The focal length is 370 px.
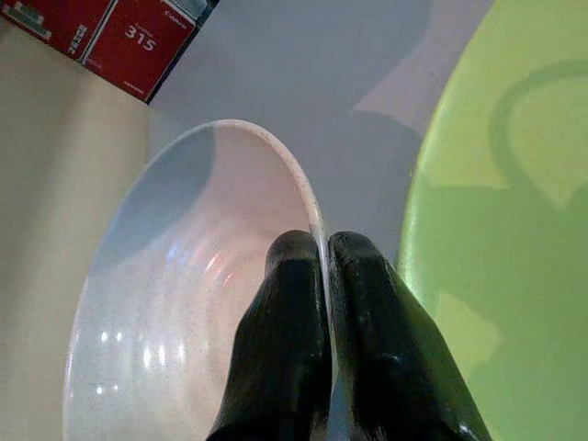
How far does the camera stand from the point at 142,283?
197 millimetres

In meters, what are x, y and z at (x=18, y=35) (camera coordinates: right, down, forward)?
(-0.379, -0.250, 0.509)

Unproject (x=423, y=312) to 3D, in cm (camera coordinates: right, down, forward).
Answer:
(2.4, 1.8, 6.9)

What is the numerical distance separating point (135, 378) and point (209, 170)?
0.11m

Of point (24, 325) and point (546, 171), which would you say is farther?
point (24, 325)

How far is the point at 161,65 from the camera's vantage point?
0.56 metres

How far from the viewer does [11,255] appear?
30.3cm

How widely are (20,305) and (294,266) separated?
29.9cm

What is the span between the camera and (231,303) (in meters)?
0.19

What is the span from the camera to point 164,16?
520 mm

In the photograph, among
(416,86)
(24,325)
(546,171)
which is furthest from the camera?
(24,325)

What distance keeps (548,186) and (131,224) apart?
18.0cm

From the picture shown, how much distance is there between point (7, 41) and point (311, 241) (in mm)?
599

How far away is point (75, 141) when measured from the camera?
1.482ft

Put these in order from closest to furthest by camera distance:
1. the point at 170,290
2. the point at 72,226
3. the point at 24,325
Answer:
the point at 170,290, the point at 24,325, the point at 72,226

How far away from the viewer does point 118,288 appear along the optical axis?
0.20 meters

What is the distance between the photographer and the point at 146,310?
0.642 ft

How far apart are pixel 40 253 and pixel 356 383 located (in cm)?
34.7

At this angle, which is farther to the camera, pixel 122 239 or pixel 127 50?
pixel 127 50

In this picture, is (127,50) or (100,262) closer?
(100,262)

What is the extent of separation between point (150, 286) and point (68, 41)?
48.1 cm

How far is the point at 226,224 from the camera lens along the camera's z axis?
0.614 ft

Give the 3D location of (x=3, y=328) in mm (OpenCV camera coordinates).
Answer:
(-207, 80, 262)
